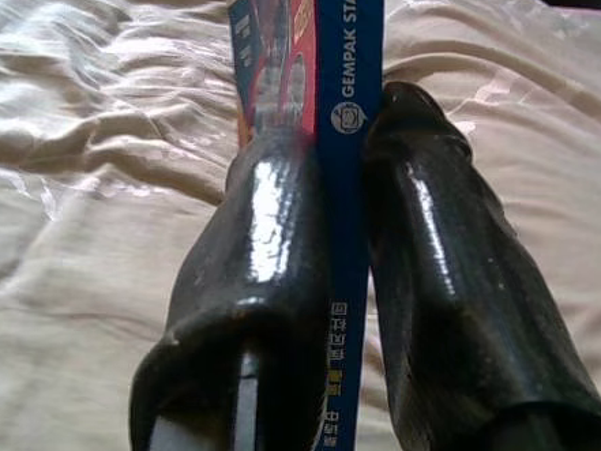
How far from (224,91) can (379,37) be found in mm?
458

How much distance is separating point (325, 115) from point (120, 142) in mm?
364

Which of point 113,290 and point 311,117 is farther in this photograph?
point 113,290

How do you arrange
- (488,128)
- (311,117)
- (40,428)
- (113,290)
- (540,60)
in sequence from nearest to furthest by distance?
(311,117) → (40,428) → (113,290) → (488,128) → (540,60)

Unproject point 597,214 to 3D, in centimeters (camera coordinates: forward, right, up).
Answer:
(33.1, 18.6, 0.7)

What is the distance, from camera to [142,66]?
0.51 metres

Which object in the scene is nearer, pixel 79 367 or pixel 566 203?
pixel 79 367

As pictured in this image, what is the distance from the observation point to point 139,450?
72 mm

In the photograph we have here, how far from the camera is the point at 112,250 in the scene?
34.6 cm

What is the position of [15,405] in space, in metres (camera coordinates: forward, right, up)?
(0.265, -0.135, -0.085)

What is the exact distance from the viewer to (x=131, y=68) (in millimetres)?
500

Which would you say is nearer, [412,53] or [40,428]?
[40,428]

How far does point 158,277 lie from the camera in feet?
1.11

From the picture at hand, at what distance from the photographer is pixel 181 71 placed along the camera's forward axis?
0.52 metres

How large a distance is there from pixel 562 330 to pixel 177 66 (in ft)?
1.68

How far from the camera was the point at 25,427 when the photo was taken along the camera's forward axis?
26.0 centimetres

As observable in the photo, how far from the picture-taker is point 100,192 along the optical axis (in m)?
0.38

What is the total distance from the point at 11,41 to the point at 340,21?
0.49 metres

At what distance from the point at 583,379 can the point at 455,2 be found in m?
0.55

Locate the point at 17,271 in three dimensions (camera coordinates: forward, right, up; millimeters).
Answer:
(318, -163, -26)

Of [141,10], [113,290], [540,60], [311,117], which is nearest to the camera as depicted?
[311,117]

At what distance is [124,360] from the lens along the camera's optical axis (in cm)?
29.4

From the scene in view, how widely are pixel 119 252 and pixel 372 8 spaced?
299mm
